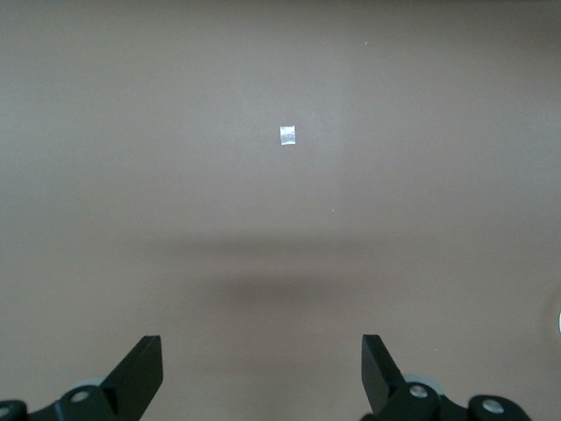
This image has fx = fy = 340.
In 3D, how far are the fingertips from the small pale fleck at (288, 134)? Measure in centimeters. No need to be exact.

I'd put it at 45 cm.

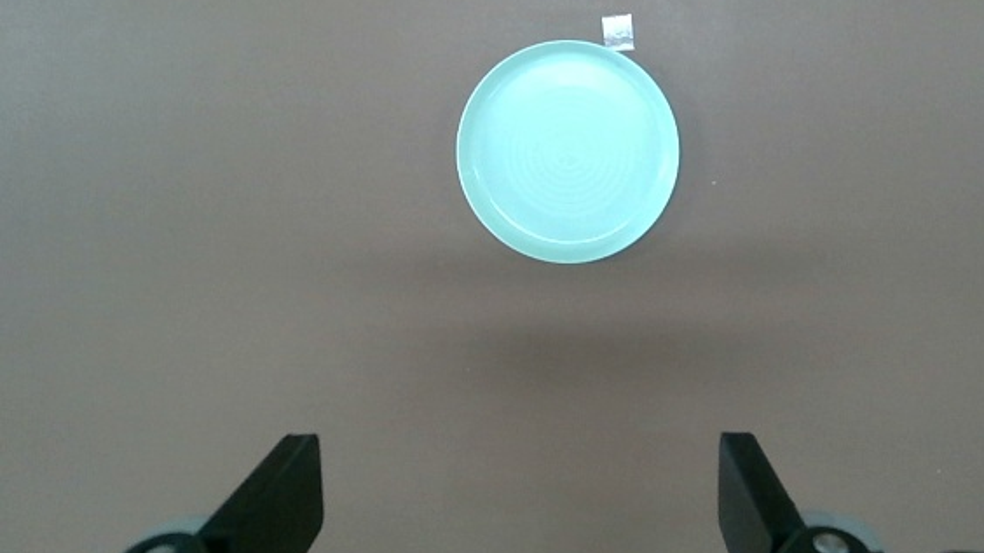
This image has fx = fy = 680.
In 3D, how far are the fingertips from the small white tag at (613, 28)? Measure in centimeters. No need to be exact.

I'd put it at 45 cm.

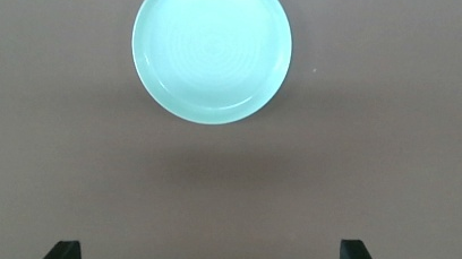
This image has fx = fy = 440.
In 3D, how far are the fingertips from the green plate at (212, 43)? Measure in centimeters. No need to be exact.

I'd put it at 38 cm.

